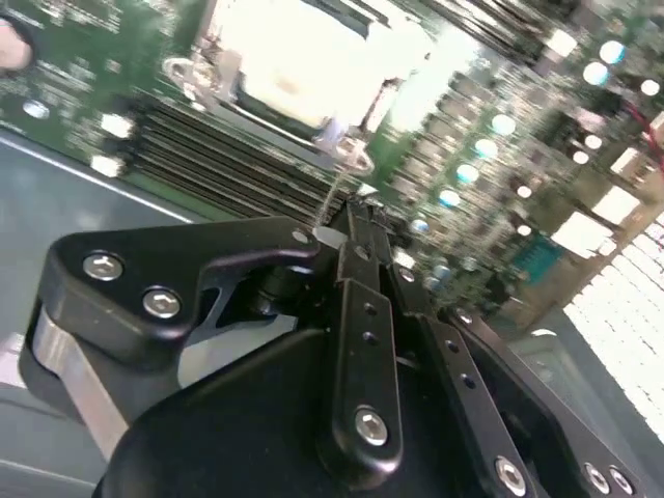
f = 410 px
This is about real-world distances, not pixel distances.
What is the Euclidean distance between the point at (x=330, y=372) and the point at (x=500, y=122)? Tell me briefly. About 15.8 centimetres.
From where this photo was taken, how far away is the point at (x=469, y=445)? Tell me briefly. Looks like 6.7 centimetres.
How far back from the lens is the point at (x=500, y=122)? Tell me briefly. Estimated at 18.5 centimetres.
Could you estimate how far the point at (x=405, y=154) is from the camera? Answer in a sentence. It's 19.8 centimetres away.
